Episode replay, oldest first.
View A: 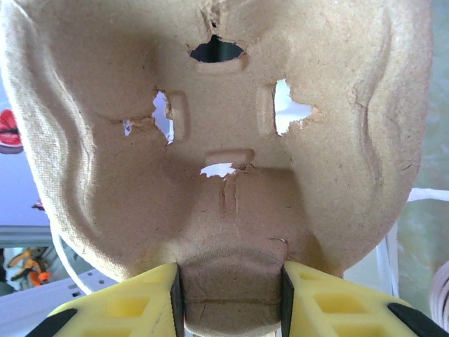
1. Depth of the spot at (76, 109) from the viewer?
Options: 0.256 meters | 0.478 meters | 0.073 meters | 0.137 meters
0.073 meters
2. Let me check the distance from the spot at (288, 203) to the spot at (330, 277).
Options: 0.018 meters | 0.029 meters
0.029 meters
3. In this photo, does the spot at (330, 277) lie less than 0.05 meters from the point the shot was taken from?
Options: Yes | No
No
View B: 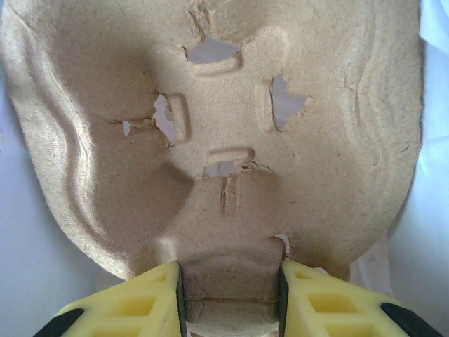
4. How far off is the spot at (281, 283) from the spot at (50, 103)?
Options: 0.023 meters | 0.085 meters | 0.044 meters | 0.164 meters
0.085 meters
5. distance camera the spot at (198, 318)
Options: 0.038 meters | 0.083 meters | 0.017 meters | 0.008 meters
0.083 meters
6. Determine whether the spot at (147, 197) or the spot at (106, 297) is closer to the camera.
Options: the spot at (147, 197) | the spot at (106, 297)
the spot at (106, 297)
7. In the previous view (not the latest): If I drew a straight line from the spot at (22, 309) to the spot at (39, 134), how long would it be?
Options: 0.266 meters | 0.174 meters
0.266 meters
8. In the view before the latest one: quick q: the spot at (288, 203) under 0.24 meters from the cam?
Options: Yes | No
Yes
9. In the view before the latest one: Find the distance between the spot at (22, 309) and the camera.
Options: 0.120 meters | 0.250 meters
0.250 meters
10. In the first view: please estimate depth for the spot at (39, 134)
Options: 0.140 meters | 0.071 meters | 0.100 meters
0.071 meters
